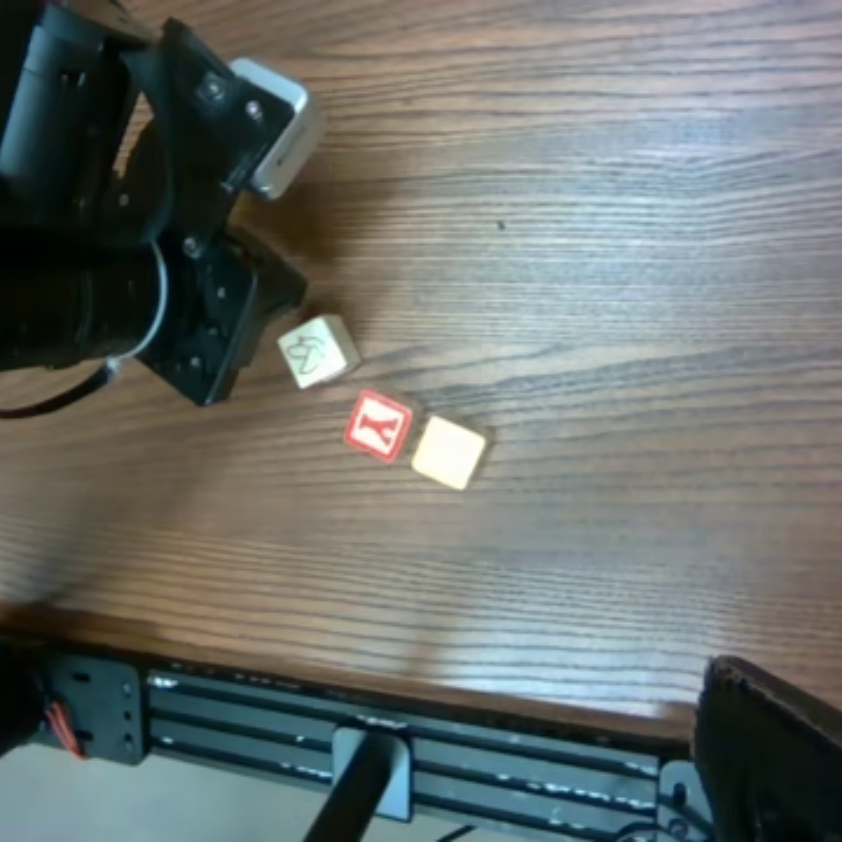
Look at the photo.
how wide would u say the red-K block at (382, 419) is
1. 0.030 meters
2. 0.015 meters

1. 0.030 meters

How wide should I open the fingers to get around the small wooden block at (450, 452)?
1. 0.046 meters
2. 0.029 meters
3. 0.019 meters
4. 0.012 meters

2. 0.029 meters

Any idea how far the small wooden block at (450, 452) is from the red-K block at (382, 419)?
1. 0.039 meters
2. 0.019 meters

1. 0.039 meters

